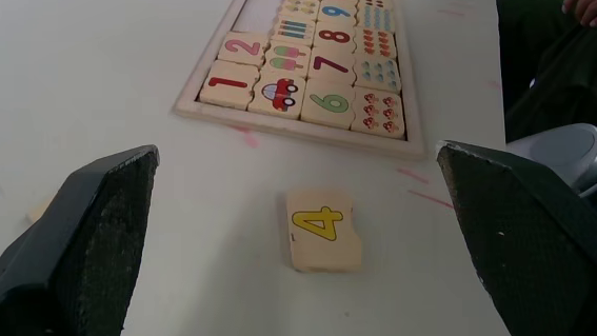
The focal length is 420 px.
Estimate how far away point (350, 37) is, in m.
0.29
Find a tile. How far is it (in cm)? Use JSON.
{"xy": [229, 85], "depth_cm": 23.8}
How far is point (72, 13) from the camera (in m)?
0.29
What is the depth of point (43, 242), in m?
0.06
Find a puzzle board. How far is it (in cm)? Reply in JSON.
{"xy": [310, 62], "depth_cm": 26.3}
